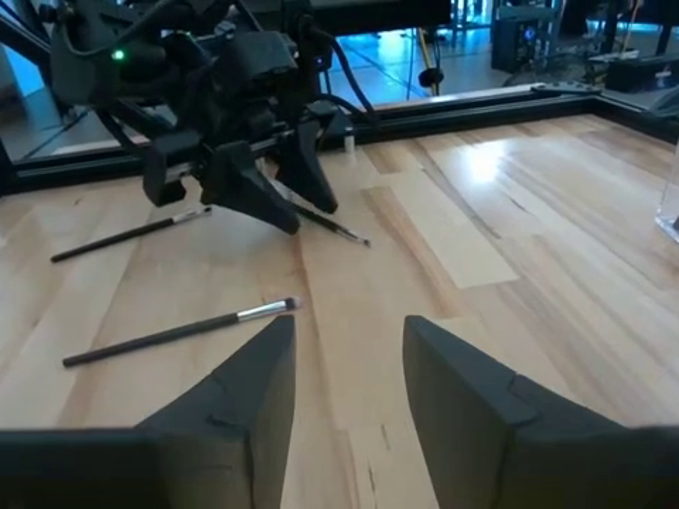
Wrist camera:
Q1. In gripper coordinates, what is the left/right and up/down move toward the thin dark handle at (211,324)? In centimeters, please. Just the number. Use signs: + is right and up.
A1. (-7, -8)

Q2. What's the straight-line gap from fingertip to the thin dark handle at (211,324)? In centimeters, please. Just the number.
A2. 19

